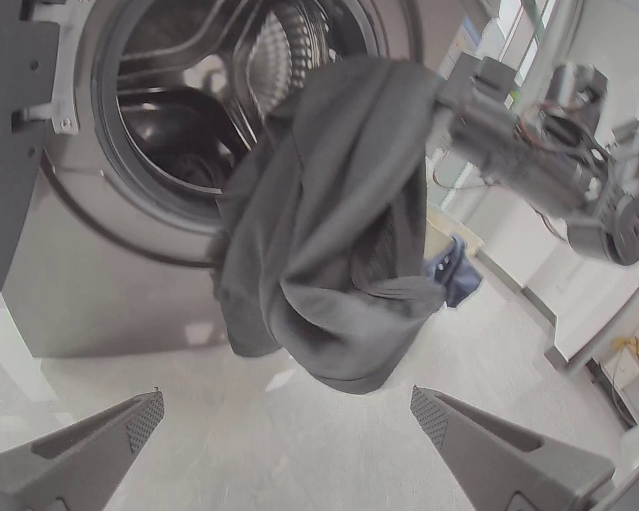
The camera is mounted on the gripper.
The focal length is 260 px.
The spot at pixel (323, 91) sits 19cm from the camera.
The real-world distance between the spot at pixel (323, 91) and the spot at pixel (485, 294) is approximately 192cm.
Ranking the spot at pixel (485, 294) and the spot at pixel (66, 230) by depth, the farther comes out as the spot at pixel (485, 294).
The direct distance between the spot at pixel (192, 224) and the spot at pixel (321, 459) works out to 47cm.
In the real scene, the spot at pixel (363, 476) and the spot at pixel (66, 230) are separated by 62cm, point to point.
In camera coordinates, the spot at pixel (321, 459) has a depth of 42cm.
The distance from the camera to the spot at pixel (432, 482) is 46cm.
Of the spot at pixel (363, 476) and the spot at pixel (192, 224), the more remote from the camera is the spot at pixel (363, 476).
